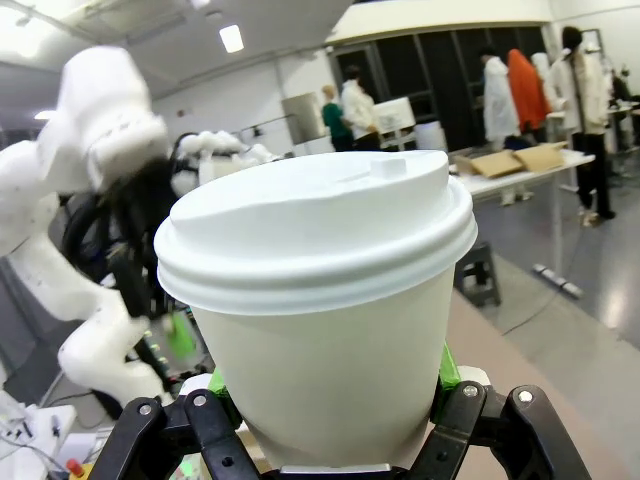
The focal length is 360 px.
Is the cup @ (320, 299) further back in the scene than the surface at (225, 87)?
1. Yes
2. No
2.
